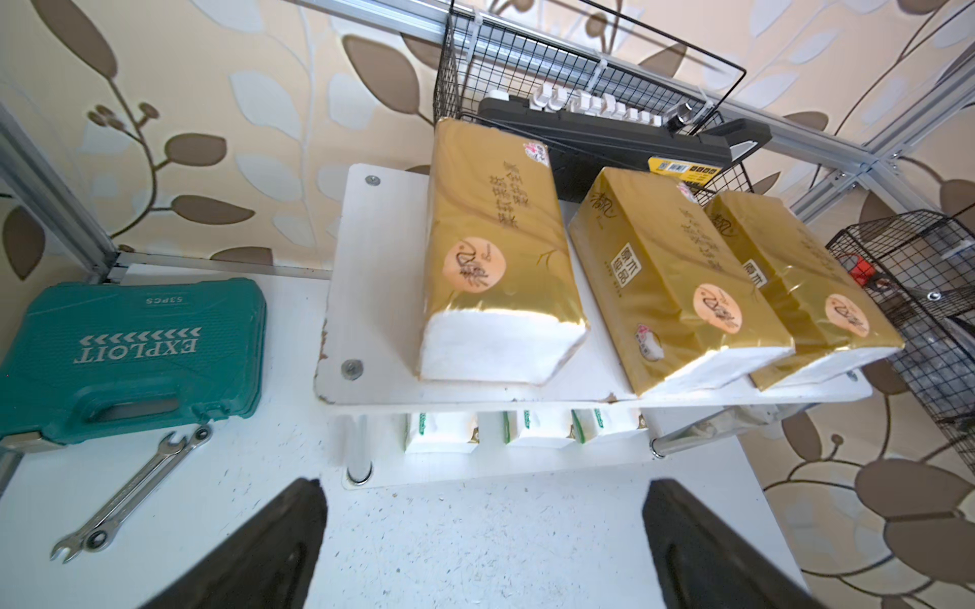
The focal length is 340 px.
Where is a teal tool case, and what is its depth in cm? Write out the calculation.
Position in the image: (123, 358)
Endpoints: (130, 286), (135, 430)
Apparent span = √((135 − 130)² + (430 − 286)²) = 144 px
Real span ≈ 18.4 cm
Distance from the camera = focal length × real span ÷ apparent span = 340 × 18.4 ÷ 144 = 43.4 cm
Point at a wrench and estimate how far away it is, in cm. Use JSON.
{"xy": [133, 483], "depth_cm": 39.7}
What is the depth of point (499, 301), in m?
0.16
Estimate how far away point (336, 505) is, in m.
0.45
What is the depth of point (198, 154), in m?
0.45
